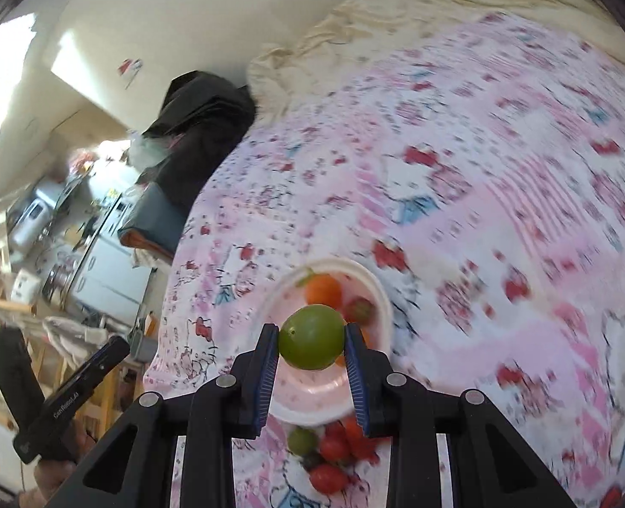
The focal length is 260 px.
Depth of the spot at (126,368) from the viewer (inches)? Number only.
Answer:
46.9
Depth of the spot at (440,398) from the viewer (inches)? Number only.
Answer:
2.7
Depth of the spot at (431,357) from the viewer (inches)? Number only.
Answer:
8.0
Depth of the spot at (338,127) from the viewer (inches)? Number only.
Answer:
19.8
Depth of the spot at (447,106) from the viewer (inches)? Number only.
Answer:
13.3
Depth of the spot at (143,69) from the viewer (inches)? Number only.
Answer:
41.6
